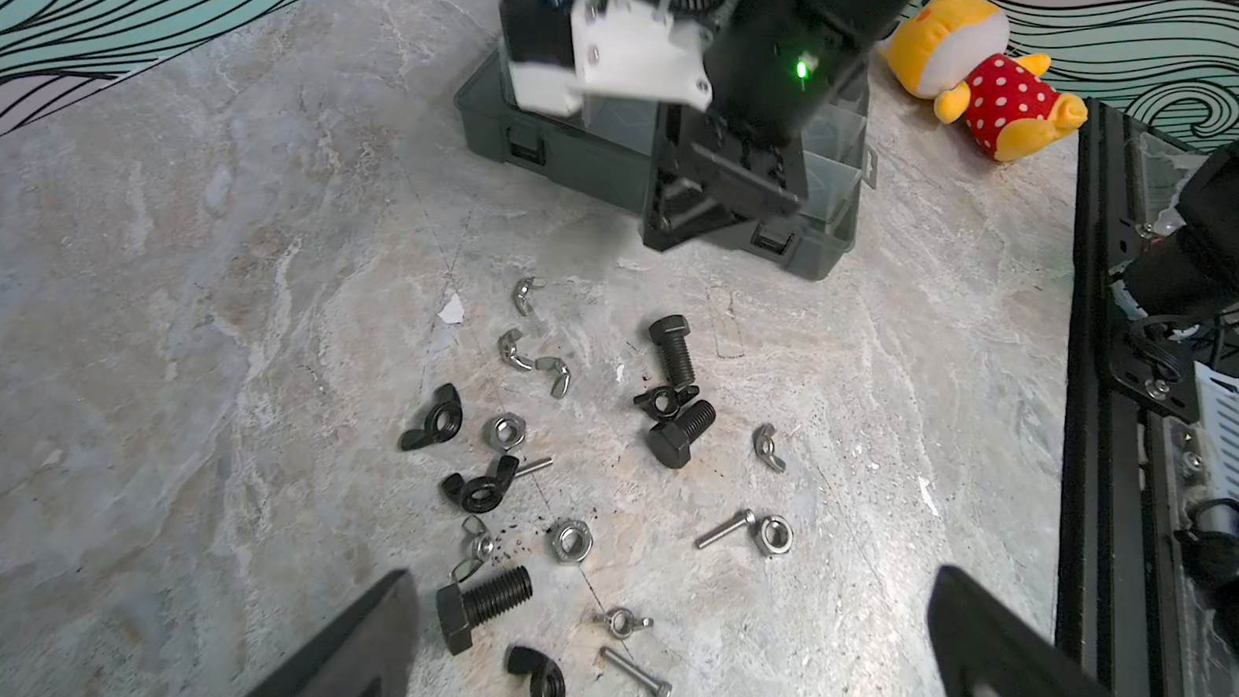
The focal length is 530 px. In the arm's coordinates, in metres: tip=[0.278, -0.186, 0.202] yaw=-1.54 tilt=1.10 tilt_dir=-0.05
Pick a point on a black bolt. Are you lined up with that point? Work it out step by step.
Black bolt: at (462, 610)
Where the gripper would land, going straight down: (616, 648)
Error right in the picture: about -0.071 m
Error up in the picture: about 0.012 m
Picture right, in the arm's axes = (cos(yaw), sin(yaw)) = (cos(-1.54), sin(-1.54)) = (0.031, -1.000)
Picture up, in the arm's axes = (-sin(yaw), cos(yaw)) = (1.000, 0.031)
Move = error right * picture right + error up * picture up = -0.071 * (0.031, -1.000) + 0.012 * (1.000, 0.031) = (0.010, 0.071) m
Goal = tip + move = (0.278, -0.186) + (0.010, 0.071) = (0.288, -0.115) m
Length of the move = sqrt(0.010^2 + 0.071^2) = 0.072 m
Lined up (within 0.02 m)? 0.072 >= 0.02, so no
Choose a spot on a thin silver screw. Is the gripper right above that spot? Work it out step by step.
Thin silver screw: at (741, 521)
Where the gripper would land, going straight down: (616, 648)
Error right in the picture: about 0.067 m
Error up in the picture: about 0.056 m
Picture right, in the arm's axes = (cos(yaw), sin(yaw)) = (cos(-1.54), sin(-1.54)) = (0.031, -1.000)
Picture up, in the arm's axes = (-sin(yaw), cos(yaw)) = (1.000, 0.031)
Move = error right * picture right + error up * picture up = 0.067 * (0.031, -1.000) + 0.056 * (1.000, 0.031) = (0.058, -0.065) m
Goal = tip + move = (0.278, -0.186) + (0.058, -0.065) = (0.336, -0.251) m
Length of the move = sqrt(0.058^2 + (-0.065)^2) = 0.087 m
Lined up (within 0.02 m)? 0.087 >= 0.02, so no
